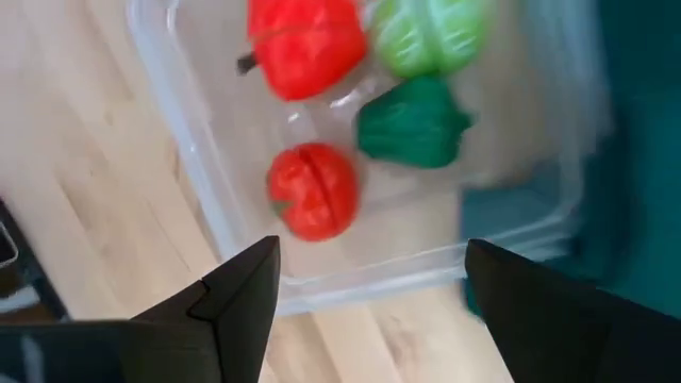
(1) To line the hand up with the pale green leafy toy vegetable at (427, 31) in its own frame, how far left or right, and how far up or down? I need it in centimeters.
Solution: Go 2.8 centimeters right and 7.0 centimeters up.
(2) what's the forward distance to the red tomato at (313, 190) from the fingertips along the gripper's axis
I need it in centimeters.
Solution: 6.3 centimeters ahead.
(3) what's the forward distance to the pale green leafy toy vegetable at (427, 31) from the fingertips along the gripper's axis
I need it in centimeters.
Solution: 7.0 centimeters ahead.
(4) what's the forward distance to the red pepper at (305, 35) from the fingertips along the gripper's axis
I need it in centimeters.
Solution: 7.2 centimeters ahead.
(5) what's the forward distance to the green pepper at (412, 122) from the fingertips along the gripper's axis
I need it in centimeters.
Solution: 6.5 centimeters ahead.
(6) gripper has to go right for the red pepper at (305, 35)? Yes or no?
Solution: no
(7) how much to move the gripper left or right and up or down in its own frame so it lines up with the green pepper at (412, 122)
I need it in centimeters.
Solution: Shift 2.4 centimeters right and 3.1 centimeters up.
